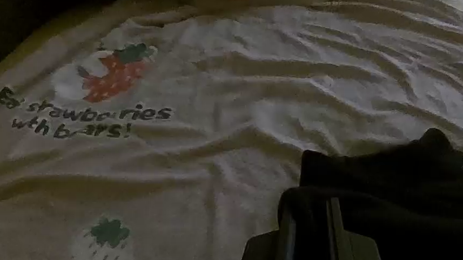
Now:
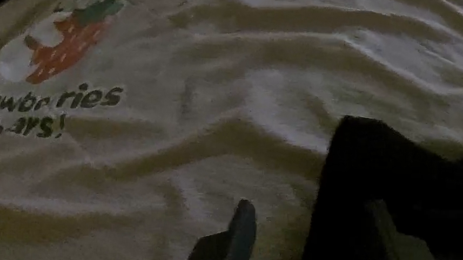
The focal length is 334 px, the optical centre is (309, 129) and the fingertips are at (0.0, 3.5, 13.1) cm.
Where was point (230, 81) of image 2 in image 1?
[243, 107]
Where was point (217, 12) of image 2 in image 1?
[228, 62]
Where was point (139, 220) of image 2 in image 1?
[197, 182]
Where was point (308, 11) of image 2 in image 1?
[288, 63]
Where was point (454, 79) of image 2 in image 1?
[381, 105]
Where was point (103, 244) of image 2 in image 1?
[174, 196]
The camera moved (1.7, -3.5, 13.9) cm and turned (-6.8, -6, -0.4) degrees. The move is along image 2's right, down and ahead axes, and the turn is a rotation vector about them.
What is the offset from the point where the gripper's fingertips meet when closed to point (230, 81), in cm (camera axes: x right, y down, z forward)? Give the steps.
Same point in image 1: (243, 107)
Lens distortion: small
Corrected for the turn = (243, 107) rotated by (6.8, 6, 0.4) degrees = (278, 67)
Disparity in x = 278 − 230 = 48 px
Pixels from centre = 278 − 309 = -31 px
Depth = (focal length × move right − pixels from centre × move ahead) ÷ disparity = (334 × 1.7 − (-31) × 13.9) ÷ 48 = (567.8 − (-430.9)) ÷ 48 = 998.7 ÷ 48 = 20.8 cm
Right of the camera = (x − centre x) × depth ÷ focal length = (230 − 309) × 20.8 ÷ 334 = -4.9 cm
Down from the camera = (y − centre y) × depth ÷ focal length = (81 − 129) × 20.8 ÷ 334 = -3.0 cm
Offset = (right, down, depth) − fingertips = (-4.9, -3.0, 20.8) − (0.0, 3.5, 13.1) = (-4.9, -6.5, 7.7) cm
Would the fingertips close on that exact spot? no
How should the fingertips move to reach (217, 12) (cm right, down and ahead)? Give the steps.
Same point in image 1: (228, 62)
Lens distortion: large, but it has little effect on this depth
Corrected for the turn = (228, 62) rotated by (6.8, 6, 0.4) degrees = (263, 21)
Disparity in x = 263 − 217 = 46 px
Pixels from centre = 263 − 309 = -46 px
Depth = (focal length × move right − pixels from centre × move ahead) ÷ disparity = (334 × 1.7 − (-46) × 13.9) ÷ 46 = (567.8 − (-639.4)) ÷ 46 = 1207.2 ÷ 46 = 26.2 cm
Right of the camera ≈ -7.8 cm
Down from the camera ≈ -10.0 cm
Offset = (right, down, depth) − fingertips = (-7.8, -10.0, 26.2) − (0.0, 3.5, 13.1) = (-7.8, -13.5, 13.1) cm
Would the fingertips close on that exact spot? no
